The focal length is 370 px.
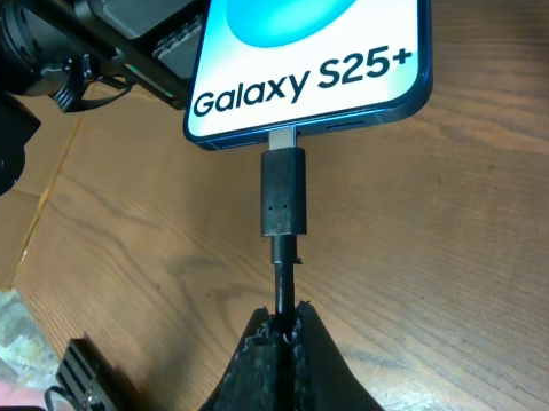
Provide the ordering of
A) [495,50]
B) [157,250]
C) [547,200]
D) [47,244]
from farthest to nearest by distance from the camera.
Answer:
[47,244]
[157,250]
[495,50]
[547,200]

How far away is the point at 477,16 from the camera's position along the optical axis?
31.7 centimetres

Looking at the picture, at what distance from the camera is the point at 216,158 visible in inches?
18.97

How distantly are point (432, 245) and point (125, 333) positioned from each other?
0.413m

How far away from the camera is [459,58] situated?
0.317 m

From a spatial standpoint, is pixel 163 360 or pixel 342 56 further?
pixel 163 360

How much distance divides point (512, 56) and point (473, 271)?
6.82 inches

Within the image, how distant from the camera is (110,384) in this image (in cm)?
47.4

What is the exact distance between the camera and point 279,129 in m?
0.095

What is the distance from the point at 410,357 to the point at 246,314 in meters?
0.168

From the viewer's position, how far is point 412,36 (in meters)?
0.083

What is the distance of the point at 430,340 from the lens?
0.272 m

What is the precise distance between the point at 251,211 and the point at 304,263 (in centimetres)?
9.5

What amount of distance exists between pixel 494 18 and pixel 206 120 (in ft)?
1.034

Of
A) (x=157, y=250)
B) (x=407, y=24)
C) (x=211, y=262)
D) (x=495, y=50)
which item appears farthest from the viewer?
(x=157, y=250)

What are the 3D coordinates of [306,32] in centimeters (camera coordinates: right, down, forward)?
(0.8, -4.5, 9.7)

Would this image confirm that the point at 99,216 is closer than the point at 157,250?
No

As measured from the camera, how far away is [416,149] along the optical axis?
319 millimetres

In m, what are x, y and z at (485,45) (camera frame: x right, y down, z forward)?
(0.175, -0.134, 0.306)

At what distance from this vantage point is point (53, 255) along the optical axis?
2.307 ft

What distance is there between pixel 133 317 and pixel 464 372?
0.404 m

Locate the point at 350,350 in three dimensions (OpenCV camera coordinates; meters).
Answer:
(0.062, 0.120, 0.307)

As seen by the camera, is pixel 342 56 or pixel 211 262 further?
pixel 211 262
